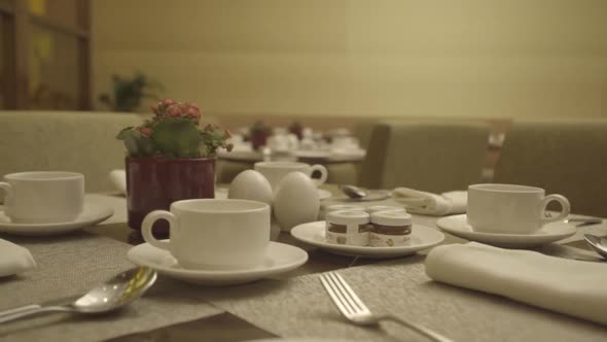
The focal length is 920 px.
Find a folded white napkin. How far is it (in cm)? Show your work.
Location: (431, 201)
Edges: (392, 197), (466, 204)
Size in pixels = √((466 - 392)² + (204 - 197)²) = 74 px
Actual size ≈ 9.1 cm
Depth = focal length × actual size / size in pixels = 920 × 9.1 / 74 = 113.1 cm
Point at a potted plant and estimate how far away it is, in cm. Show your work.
Location: (170, 160)
Edges: (133, 228), (198, 107)
Size in pixels = √((198 - 133)² + (228 - 107)²) = 137 px
Actual size ≈ 14.3 cm
Depth = focal length × actual size / size in pixels = 920 × 14.3 / 137 = 96.0 cm
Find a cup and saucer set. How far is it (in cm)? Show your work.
Location: (215, 242)
Edges: (135, 246), (306, 252)
Size in pixels = √((306 - 135)² + (252 - 246)²) = 171 px
Actual size ≈ 14.5 cm
Depth = focal length × actual size / size in pixels = 920 × 14.5 / 171 = 78.0 cm
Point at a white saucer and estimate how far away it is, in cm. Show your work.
Location: (172, 268)
Edges: (127, 258), (301, 264)
Size in pixels = √((301 - 127)² + (264 - 258)²) = 174 px
Actual size ≈ 15.3 cm
Depth = focal length × actual size / size in pixels = 920 × 15.3 / 174 = 80.9 cm
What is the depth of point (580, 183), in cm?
145.2
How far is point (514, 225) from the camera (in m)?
0.935
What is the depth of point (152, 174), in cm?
95.4
